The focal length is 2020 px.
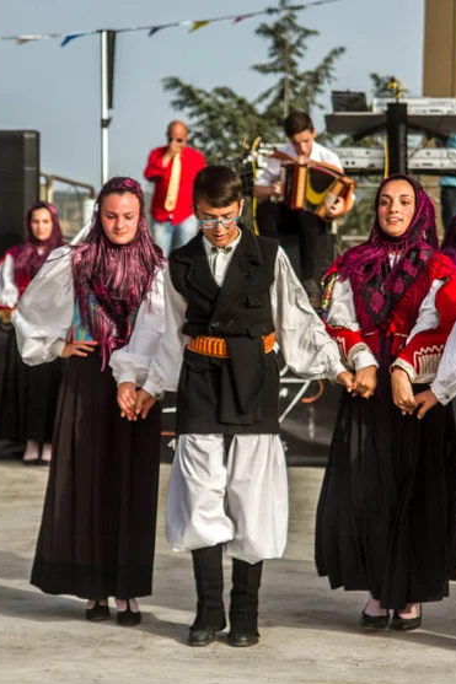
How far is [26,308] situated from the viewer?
7.83m

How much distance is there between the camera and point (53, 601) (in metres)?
8.13

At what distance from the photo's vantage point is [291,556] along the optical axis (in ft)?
31.3

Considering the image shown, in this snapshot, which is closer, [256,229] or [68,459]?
[68,459]

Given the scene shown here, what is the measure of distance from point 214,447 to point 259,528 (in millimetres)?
320

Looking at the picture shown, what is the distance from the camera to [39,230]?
13472mm

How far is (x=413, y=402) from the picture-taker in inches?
282

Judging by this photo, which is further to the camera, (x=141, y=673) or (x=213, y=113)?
(x=213, y=113)

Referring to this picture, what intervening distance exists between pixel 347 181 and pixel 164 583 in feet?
18.7

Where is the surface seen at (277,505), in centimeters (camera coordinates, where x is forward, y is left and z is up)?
(706, -17, -57)

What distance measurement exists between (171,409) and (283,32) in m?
18.1

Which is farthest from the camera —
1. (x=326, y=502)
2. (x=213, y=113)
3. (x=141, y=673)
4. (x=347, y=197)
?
(x=213, y=113)

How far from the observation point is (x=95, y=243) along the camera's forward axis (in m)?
7.74

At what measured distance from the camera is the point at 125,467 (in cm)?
753

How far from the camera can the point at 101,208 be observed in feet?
25.2

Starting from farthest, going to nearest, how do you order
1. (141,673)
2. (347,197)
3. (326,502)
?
(347,197)
(326,502)
(141,673)

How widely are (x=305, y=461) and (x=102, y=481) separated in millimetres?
5894

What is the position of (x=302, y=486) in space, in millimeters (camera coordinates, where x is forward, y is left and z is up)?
(12569, -466, -901)

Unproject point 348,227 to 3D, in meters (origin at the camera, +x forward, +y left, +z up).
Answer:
(30.04, -1.79, 1.70)

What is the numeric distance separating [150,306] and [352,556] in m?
1.19

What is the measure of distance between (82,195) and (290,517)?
327 inches

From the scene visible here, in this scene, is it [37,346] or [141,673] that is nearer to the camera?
[141,673]

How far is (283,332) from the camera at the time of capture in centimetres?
722
